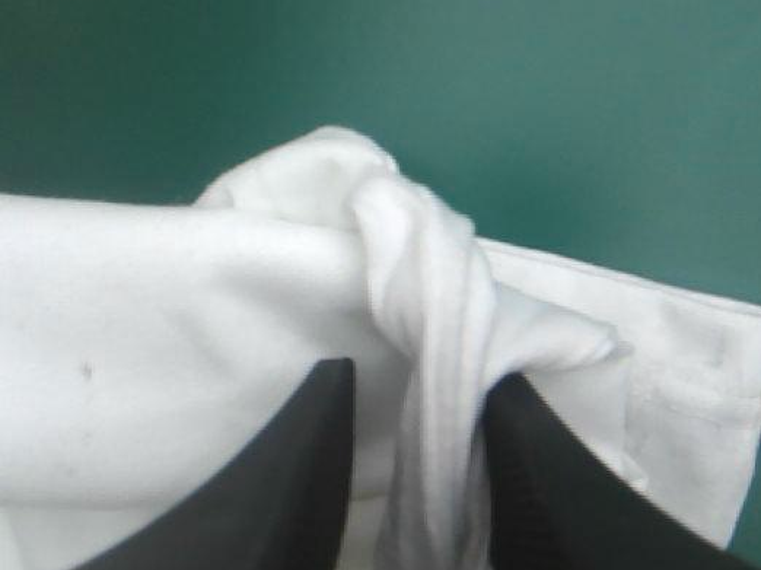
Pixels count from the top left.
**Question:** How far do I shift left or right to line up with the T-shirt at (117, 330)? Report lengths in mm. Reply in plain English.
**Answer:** Best guess: 54 millimetres left.

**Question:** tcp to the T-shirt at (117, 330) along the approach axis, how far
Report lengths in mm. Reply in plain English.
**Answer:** Approx. 13 millimetres.

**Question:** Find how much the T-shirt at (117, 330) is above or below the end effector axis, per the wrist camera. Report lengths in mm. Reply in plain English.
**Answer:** A correction of 8 millimetres up.

